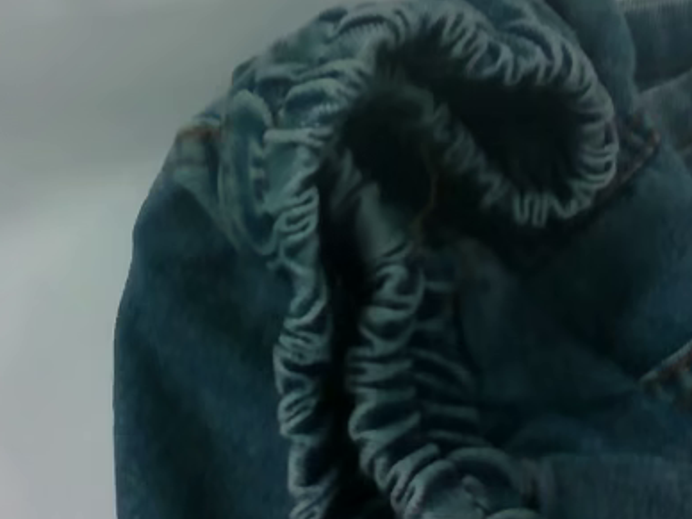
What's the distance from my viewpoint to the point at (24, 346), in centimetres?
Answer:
27.4 centimetres
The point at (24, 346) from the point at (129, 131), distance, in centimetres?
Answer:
6.5 centimetres
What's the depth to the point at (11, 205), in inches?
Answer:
11.3 inches
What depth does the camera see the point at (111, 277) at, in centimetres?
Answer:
27.9 centimetres
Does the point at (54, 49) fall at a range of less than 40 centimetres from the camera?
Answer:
yes
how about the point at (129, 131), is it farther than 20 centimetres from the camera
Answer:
yes
